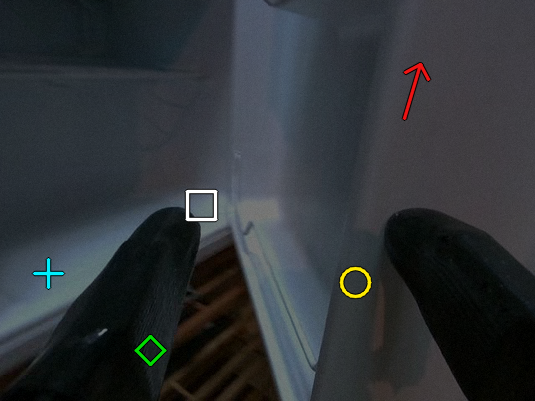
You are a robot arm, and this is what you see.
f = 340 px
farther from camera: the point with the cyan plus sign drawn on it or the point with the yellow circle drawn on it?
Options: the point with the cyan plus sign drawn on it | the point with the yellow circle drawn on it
the point with the cyan plus sign drawn on it
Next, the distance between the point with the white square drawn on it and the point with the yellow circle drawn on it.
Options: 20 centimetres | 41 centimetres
41 centimetres
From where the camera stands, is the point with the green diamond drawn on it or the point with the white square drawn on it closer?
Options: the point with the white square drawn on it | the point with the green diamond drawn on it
the point with the green diamond drawn on it
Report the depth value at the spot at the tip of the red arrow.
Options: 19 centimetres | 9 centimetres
9 centimetres
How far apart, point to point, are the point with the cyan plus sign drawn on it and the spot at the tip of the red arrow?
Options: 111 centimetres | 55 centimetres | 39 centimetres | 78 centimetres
39 centimetres
